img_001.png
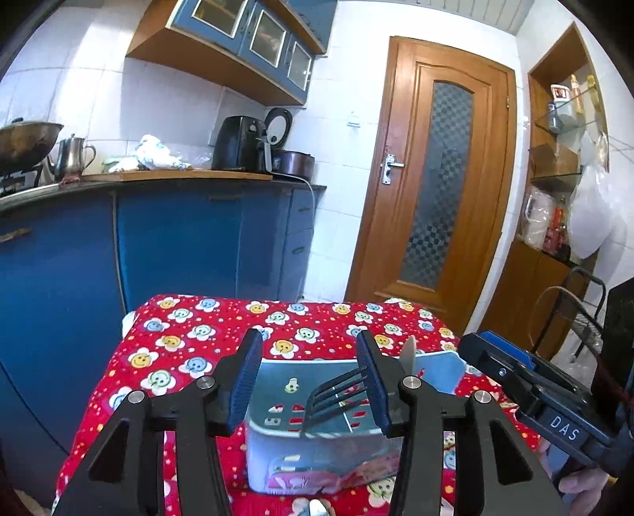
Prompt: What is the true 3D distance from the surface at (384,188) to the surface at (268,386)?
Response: about 133.6 centimetres

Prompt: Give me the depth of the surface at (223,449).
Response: about 17.8 centimetres

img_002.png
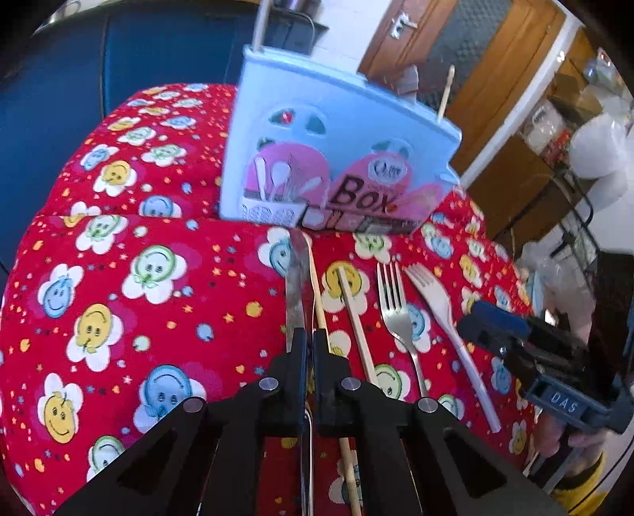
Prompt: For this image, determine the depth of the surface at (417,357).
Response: about 14.8 centimetres

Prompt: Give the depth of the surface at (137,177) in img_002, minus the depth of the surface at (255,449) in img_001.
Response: 4.3 centimetres

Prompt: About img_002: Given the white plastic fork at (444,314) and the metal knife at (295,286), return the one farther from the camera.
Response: the white plastic fork

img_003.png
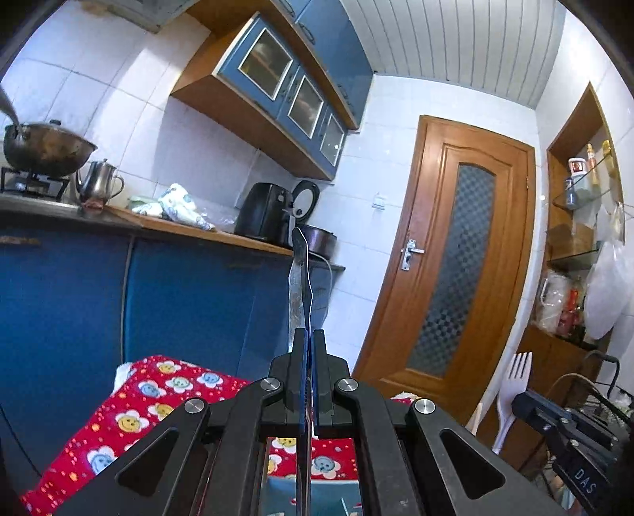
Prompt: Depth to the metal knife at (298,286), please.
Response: about 14.0 centimetres

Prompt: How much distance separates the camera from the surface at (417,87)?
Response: about 132.1 centimetres

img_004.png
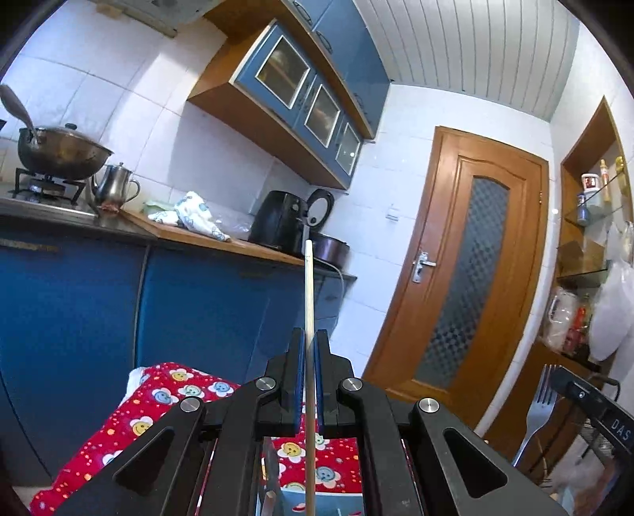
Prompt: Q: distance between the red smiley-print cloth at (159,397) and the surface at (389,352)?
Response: about 129.6 centimetres

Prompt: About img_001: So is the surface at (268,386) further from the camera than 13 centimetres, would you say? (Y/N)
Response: Y

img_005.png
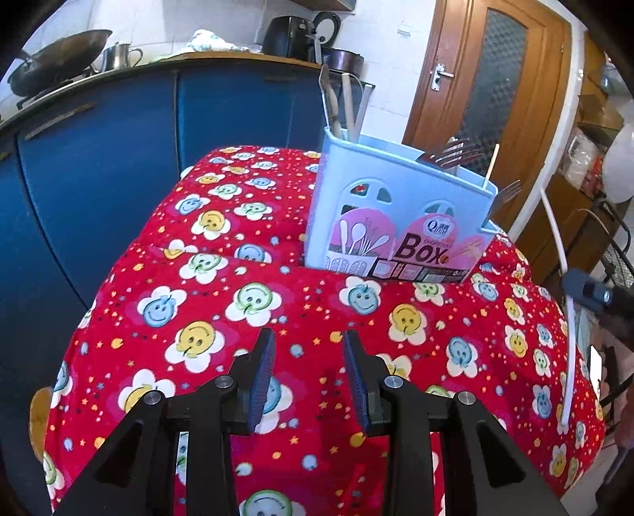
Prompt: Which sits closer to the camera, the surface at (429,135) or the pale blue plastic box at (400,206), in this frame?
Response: the pale blue plastic box at (400,206)

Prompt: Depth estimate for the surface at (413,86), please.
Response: about 102.6 centimetres

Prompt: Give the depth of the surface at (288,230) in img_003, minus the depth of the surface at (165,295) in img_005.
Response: 94.4 centimetres

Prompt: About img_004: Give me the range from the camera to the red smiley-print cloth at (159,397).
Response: about 26.2 centimetres

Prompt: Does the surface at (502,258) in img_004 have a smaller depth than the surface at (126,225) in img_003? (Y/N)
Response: N

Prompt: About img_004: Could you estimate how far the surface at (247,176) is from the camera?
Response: about 119.9 centimetres

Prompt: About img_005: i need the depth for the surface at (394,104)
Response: about 116.0 centimetres

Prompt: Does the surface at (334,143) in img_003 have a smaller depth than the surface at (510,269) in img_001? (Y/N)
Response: N

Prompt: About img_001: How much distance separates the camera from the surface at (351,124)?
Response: about 128.3 centimetres

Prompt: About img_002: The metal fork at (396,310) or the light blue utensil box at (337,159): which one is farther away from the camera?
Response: the metal fork

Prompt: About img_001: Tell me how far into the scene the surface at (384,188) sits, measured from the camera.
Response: about 129.3 centimetres

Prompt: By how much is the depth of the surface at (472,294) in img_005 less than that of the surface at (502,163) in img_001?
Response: 78.3 centimetres

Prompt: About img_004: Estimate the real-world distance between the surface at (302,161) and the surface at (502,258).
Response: about 128.7 centimetres

